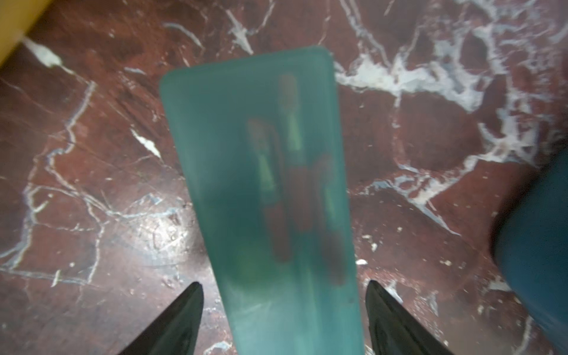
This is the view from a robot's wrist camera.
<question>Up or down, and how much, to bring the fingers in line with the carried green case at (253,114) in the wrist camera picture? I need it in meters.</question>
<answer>up 0.07m</answer>
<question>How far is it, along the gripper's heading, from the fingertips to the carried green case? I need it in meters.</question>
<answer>approximately 0.02m</answer>
